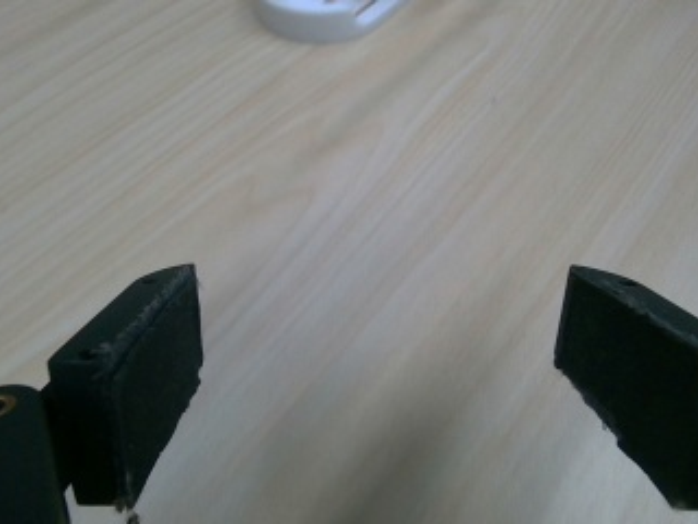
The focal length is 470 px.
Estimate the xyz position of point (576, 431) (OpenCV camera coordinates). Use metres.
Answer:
(0.063, 0.046, 0.131)

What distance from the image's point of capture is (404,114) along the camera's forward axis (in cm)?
19.1

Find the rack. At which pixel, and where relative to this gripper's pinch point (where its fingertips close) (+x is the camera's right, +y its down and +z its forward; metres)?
[330,20], offset (-0.016, -0.112, 0.092)

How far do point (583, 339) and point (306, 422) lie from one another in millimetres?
76

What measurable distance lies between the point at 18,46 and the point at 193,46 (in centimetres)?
8.3

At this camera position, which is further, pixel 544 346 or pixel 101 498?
pixel 544 346

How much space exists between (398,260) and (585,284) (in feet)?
0.245

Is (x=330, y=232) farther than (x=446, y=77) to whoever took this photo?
No

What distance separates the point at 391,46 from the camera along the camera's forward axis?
0.213 m

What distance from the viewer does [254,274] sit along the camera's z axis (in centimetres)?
15.5

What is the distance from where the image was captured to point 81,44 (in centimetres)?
21.6

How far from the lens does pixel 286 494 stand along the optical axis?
123 mm

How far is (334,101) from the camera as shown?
7.69 inches

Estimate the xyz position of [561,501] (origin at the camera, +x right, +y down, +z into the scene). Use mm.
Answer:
(55, 61, 122)

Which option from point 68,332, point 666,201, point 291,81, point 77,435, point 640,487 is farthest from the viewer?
point 291,81

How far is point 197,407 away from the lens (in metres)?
0.134

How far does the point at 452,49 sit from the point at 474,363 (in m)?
0.145

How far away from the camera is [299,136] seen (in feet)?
0.608
